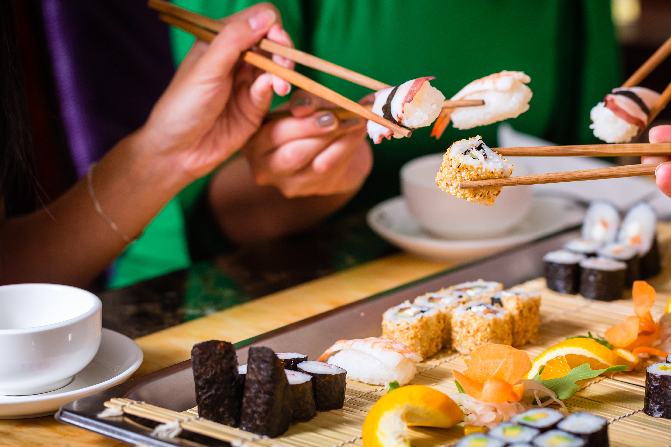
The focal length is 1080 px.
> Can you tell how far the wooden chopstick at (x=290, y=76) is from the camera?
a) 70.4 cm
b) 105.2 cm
a
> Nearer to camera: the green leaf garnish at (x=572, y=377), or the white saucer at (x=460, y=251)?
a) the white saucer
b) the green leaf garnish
b
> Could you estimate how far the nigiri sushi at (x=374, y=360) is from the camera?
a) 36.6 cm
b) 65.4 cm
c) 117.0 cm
b
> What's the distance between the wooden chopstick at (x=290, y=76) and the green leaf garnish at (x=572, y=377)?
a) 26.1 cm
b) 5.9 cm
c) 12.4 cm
a
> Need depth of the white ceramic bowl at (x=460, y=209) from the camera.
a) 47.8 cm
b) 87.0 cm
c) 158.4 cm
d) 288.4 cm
b
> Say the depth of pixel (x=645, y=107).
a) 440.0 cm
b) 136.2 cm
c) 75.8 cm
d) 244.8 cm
c
